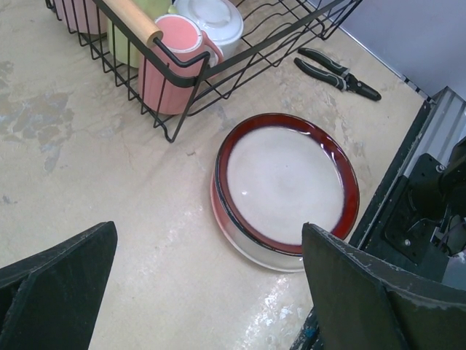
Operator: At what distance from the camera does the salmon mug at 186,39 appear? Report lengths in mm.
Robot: 348
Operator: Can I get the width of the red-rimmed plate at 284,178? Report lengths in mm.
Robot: 201
